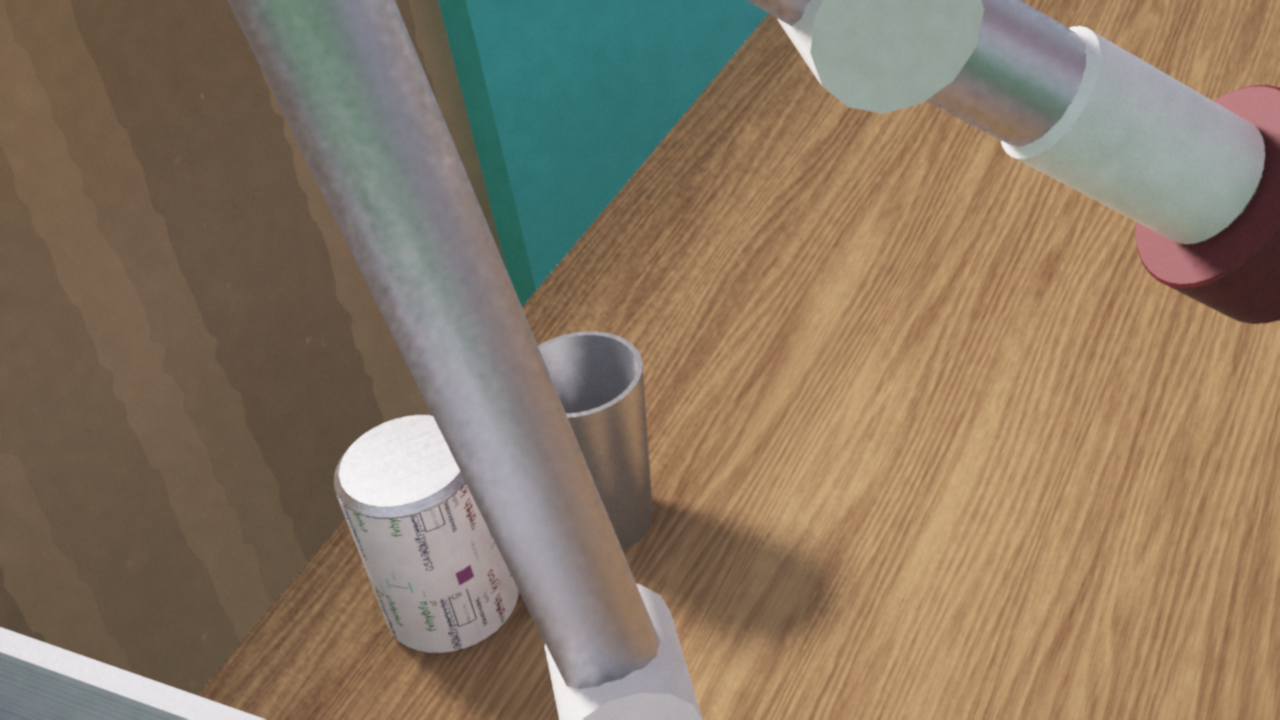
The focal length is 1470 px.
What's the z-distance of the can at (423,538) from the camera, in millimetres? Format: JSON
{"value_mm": 723}
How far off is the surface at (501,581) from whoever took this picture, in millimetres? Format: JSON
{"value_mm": 773}
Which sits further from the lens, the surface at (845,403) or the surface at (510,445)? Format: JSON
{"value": "surface at (845,403)"}
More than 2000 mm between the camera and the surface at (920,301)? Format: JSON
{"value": false}
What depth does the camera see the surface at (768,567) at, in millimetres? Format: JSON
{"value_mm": 793}
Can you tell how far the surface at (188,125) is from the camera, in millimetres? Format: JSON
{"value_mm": 1088}
